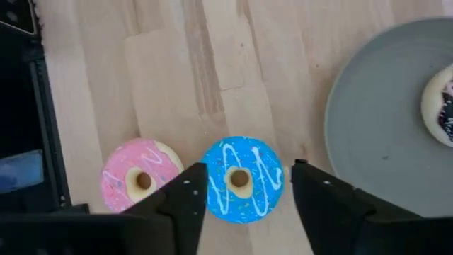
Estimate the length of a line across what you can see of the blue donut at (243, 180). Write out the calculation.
True span ~ 7.9 cm
Opposite edges: (238, 136), (250, 222)
Apparent span = sqrt((250 - 238)**2 + (222 - 136)**2) = 87 px
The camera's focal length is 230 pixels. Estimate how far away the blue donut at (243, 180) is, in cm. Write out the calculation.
Distance = focal length * true span / apparent span = 230 * 7.9 / 87 = 20.9 cm
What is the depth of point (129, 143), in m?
0.219
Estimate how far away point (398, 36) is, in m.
0.210
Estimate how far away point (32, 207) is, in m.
0.432
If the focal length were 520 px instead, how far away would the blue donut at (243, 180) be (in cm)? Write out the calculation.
Distance = focal length * true span / apparent span = 520 * 7.9 / 87 = 47.2 cm
